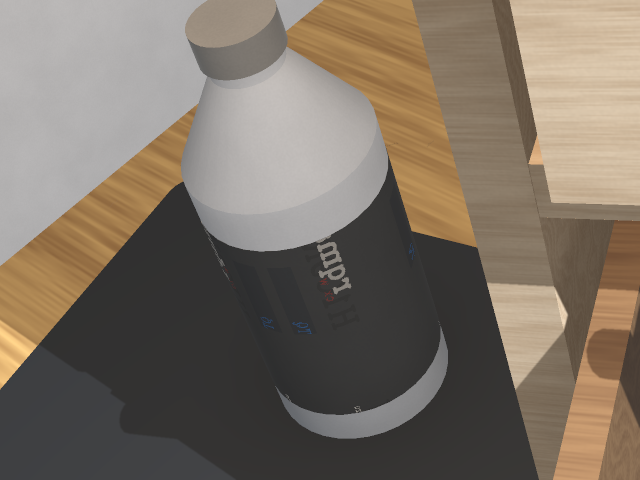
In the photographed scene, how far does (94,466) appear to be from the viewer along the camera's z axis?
55.5 cm

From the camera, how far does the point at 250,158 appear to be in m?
0.445

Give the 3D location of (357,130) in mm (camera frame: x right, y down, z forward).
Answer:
(12, -36, 456)

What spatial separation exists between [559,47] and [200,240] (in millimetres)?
421

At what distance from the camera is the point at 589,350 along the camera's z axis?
270mm

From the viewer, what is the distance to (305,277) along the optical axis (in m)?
0.469

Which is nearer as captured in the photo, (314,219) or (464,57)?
(464,57)

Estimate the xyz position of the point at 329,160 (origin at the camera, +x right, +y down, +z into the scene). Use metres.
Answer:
(0.003, -0.026, 0.448)

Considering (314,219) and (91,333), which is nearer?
(314,219)

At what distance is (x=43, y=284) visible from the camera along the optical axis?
0.645 m

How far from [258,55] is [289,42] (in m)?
0.302

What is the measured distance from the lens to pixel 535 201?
0.268m

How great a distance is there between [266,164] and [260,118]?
0.049ft

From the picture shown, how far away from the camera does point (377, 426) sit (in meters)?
0.526

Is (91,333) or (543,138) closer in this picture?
(543,138)

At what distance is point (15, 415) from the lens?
0.586 meters

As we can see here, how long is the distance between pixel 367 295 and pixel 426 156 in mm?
168
